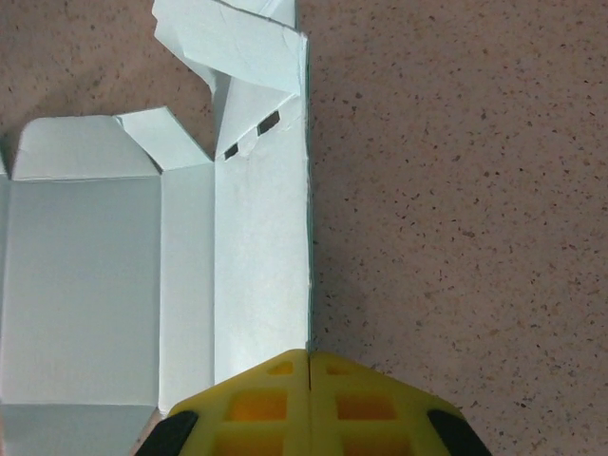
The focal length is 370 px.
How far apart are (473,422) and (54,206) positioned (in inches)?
11.33

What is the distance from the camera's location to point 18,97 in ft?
0.799

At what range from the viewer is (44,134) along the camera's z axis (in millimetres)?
238

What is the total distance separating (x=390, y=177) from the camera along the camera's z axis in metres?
0.228

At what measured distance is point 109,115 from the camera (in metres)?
0.239

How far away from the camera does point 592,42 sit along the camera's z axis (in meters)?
0.230

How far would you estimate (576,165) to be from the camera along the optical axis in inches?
8.80

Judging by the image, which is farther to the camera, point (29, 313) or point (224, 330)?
point (29, 313)

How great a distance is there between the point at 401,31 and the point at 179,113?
0.152m

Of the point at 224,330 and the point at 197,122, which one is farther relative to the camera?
the point at 197,122

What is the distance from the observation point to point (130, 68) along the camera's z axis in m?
0.242

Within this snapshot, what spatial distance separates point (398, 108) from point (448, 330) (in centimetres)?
13.8

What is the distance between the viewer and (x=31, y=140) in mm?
238

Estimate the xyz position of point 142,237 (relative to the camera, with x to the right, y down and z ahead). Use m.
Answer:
(-0.101, 0.003, 0.231)

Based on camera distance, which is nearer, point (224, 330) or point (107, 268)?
point (224, 330)

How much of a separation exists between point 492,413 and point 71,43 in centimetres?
35.2

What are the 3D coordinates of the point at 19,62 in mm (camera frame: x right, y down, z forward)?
(-191, -113, 246)
